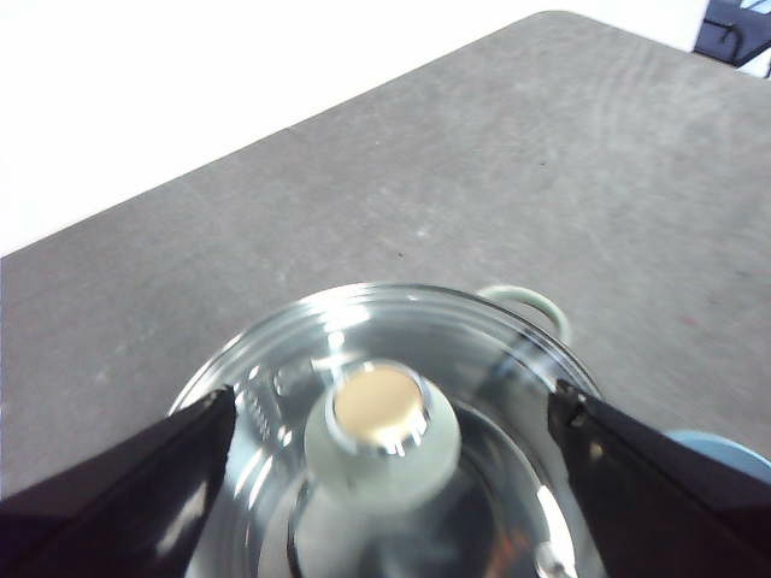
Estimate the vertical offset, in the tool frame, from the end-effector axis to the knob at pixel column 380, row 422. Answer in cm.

6.0 centimetres down

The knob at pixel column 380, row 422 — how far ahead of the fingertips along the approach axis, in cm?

8.0 centimetres

